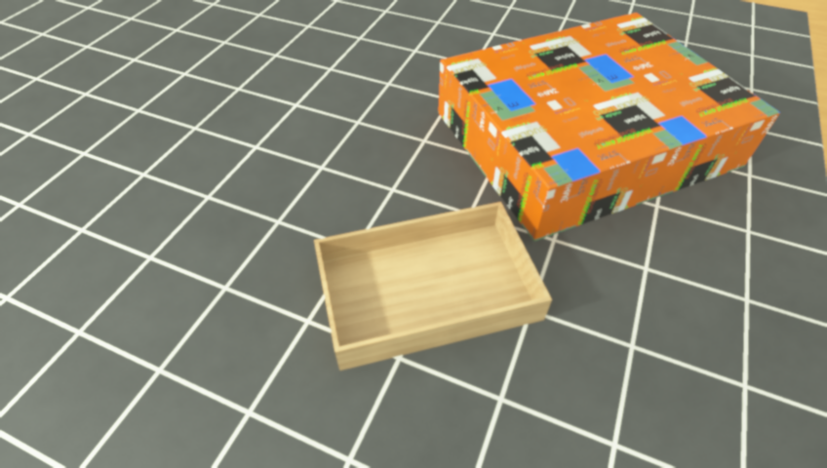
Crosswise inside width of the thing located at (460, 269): 7.2 cm
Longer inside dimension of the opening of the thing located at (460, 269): 11.6 cm
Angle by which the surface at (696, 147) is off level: 90°
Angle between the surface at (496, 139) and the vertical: 0°
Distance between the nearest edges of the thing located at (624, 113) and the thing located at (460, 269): 1.5 cm
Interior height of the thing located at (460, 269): 1.9 cm
